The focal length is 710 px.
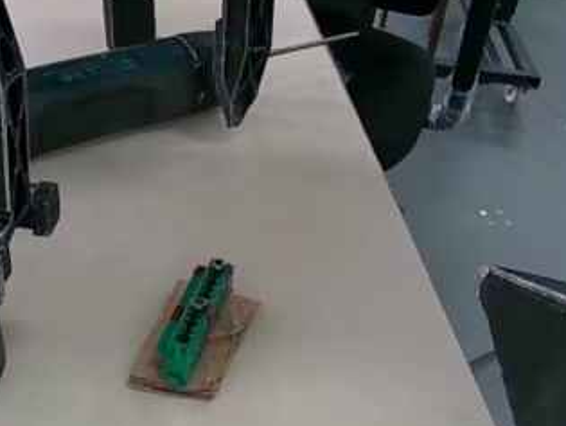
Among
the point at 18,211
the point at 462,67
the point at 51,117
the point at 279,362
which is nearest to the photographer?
the point at 18,211

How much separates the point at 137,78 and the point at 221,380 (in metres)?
0.169

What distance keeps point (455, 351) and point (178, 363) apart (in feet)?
0.315

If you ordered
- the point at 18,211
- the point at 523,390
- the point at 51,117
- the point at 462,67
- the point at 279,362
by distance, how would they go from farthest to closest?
the point at 462,67 → the point at 51,117 → the point at 279,362 → the point at 18,211 → the point at 523,390

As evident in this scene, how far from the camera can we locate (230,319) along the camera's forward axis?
235mm

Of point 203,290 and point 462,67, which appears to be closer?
point 203,290

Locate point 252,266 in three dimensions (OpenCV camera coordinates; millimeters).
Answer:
(-12, 20, 269)

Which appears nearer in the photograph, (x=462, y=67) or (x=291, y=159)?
(x=291, y=159)

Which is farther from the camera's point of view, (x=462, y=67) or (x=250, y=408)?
(x=462, y=67)

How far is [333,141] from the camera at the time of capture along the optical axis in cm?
36.0

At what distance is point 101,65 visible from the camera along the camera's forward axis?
32.3 centimetres

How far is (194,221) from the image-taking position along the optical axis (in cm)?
28.8

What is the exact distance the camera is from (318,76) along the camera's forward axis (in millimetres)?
426

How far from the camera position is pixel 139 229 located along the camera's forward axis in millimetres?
279

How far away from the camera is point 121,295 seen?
0.246 metres

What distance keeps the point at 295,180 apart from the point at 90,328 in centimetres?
12.7

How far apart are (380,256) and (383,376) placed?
65 mm

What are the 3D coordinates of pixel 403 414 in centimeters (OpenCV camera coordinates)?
(3.6, 6.1, 21.8)

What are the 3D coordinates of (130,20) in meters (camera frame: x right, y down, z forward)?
(-0.080, -0.100, 0.368)

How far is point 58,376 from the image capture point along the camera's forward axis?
8.30 inches

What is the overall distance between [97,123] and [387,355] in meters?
0.170

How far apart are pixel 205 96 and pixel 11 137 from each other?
0.205 metres

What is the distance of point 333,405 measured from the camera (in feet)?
0.712
